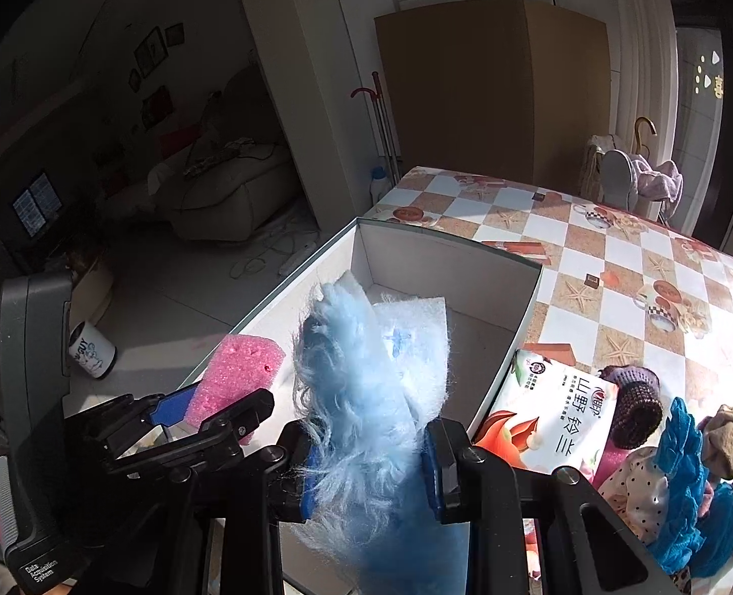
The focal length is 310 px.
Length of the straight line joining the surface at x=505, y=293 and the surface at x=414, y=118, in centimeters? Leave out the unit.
108.3
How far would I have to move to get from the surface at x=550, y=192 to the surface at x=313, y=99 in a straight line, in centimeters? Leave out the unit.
98.5
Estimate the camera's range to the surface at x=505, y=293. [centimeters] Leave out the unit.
27.1
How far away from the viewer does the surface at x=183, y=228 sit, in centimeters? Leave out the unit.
166.4
